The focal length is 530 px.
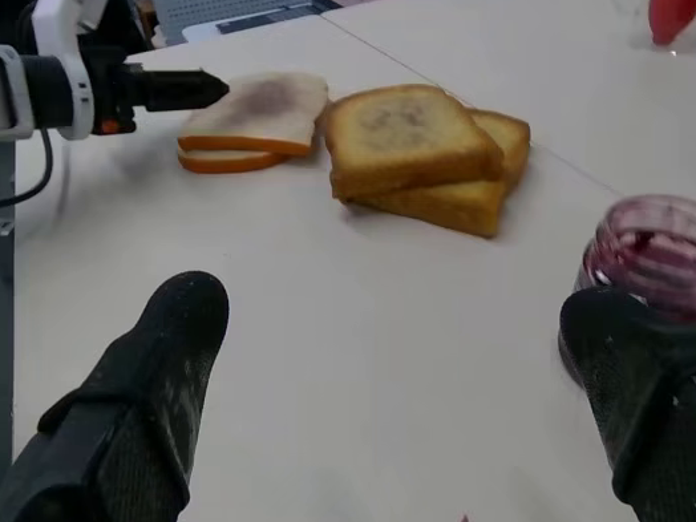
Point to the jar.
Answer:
(664,257)

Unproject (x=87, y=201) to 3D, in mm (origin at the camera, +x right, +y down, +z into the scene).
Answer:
(-196, -45, 392)

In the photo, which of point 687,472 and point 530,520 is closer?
point 687,472

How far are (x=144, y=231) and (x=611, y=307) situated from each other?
1.073 feet

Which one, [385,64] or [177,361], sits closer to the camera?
[177,361]

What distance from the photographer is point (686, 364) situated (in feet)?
0.23

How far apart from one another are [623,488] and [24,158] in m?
0.50

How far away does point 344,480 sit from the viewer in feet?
0.70

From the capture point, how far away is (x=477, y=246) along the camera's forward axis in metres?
0.33

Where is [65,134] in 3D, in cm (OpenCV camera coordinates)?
(-19.8, -8.9, 36.7)

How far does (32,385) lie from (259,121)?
26.6 centimetres

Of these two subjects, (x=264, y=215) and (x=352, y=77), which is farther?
(x=352, y=77)

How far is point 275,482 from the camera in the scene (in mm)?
215

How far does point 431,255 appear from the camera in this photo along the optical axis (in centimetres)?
32.3

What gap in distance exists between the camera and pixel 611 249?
0.668 ft

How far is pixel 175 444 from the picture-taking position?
0.243ft

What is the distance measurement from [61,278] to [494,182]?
283 mm

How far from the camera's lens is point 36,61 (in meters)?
0.34
